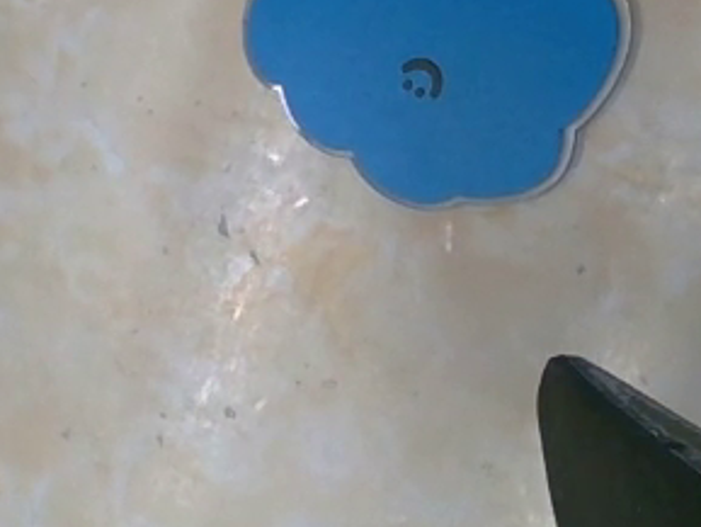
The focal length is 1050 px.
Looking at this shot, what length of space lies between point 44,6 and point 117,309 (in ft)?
0.28

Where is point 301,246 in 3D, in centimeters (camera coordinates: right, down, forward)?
(-1.2, -0.4, 25.0)

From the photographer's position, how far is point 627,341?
8.69 inches

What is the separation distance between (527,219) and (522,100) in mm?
25

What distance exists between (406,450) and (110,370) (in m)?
0.08

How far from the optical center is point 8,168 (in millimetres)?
286

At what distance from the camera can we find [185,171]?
0.26 meters

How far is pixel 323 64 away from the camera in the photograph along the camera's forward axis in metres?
0.24

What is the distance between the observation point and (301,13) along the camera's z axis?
0.804 ft

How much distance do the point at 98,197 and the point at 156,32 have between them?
1.81 inches

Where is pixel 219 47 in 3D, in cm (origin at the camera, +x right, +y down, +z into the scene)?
(-3.3, -5.3, 25.6)

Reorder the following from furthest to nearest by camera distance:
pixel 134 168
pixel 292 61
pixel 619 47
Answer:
pixel 134 168 → pixel 292 61 → pixel 619 47

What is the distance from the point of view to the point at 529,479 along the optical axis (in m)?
0.23

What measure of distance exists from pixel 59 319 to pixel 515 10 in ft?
0.48

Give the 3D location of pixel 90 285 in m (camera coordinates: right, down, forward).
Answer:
(-0.069, 0.006, 0.276)

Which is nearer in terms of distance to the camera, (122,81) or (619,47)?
(619,47)

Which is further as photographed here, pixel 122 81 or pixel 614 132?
pixel 122 81

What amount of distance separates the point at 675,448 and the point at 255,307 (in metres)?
0.16

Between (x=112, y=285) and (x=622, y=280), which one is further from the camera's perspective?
(x=112, y=285)

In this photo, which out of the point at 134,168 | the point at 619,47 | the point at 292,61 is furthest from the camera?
the point at 134,168

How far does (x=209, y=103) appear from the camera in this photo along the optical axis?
10.16 inches

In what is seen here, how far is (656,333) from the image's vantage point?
0.22 meters

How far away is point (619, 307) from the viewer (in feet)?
0.72
